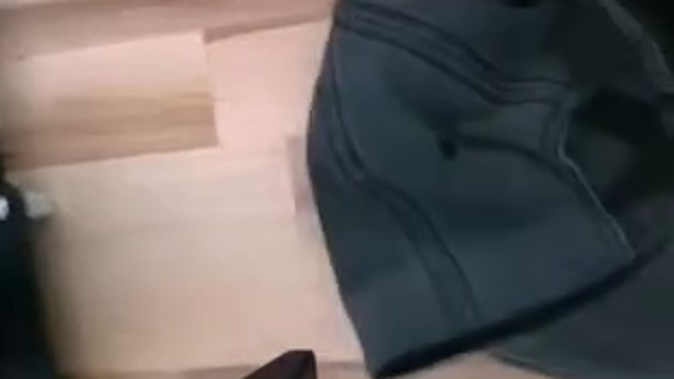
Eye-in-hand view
I want to know how far the spot at pixel (350, 118) is from the camera. In centimeters, please.
=> Its depth is about 25.1 cm.
Need depth of the spot at pixel (40, 282) from the camera. In centimeters, please.
=> The spot at pixel (40, 282) sits about 32.8 cm away.
Please identify which of the spot at pixel (670, 7) and the spot at pixel (672, 260) is nearest the camera.
=> Pretty sure it's the spot at pixel (670, 7).
Looking from the camera, how much further away is the spot at pixel (204, 321) than the spot at pixel (326, 161) (centimeters)?
=> Depth difference is 4.3 cm.
Tell me the distance between the camera and the spot at pixel (631, 102). In centimeters, please.
=> 22.9 cm.
